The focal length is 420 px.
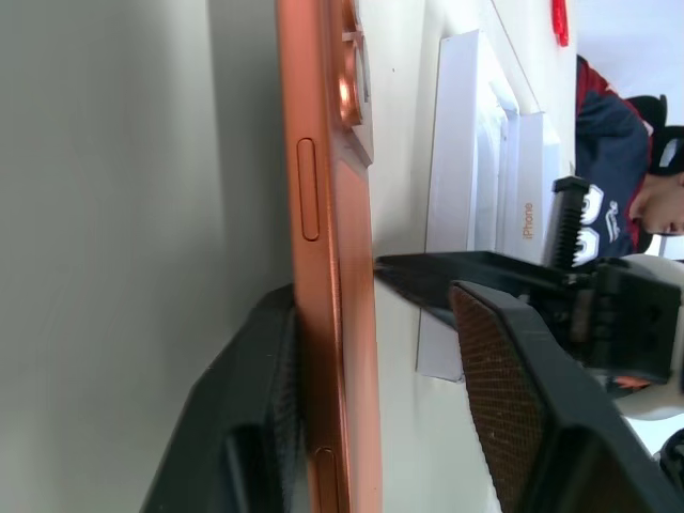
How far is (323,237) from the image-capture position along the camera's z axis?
79 millimetres

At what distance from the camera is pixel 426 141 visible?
21.3 cm

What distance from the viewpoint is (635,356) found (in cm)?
14.8

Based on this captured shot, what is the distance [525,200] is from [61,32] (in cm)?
31.5

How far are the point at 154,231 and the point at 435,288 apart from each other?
3.86 inches

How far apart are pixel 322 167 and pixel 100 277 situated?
0.150ft

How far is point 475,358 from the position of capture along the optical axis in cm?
8.8

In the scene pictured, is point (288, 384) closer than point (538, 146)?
Yes

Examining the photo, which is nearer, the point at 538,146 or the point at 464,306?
the point at 464,306

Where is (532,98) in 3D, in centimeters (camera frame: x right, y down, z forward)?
(19.5, -16.4, 42.7)

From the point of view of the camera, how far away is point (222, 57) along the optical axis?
3.85 inches

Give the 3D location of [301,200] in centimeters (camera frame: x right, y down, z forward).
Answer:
(-0.8, -1.1, 8.0)

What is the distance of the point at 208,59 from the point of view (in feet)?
0.311

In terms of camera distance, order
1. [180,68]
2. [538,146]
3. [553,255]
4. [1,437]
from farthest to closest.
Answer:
[538,146], [553,255], [180,68], [1,437]

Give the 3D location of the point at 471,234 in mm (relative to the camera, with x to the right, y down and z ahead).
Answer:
(64, -12, 206)

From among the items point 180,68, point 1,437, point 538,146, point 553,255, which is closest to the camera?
point 1,437

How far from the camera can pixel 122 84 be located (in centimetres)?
8.0

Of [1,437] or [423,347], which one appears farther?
[423,347]

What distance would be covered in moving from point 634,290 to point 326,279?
131 millimetres

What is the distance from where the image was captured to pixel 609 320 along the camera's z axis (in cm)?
14.9

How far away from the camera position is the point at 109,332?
7.8 cm

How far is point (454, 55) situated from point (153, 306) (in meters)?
0.204
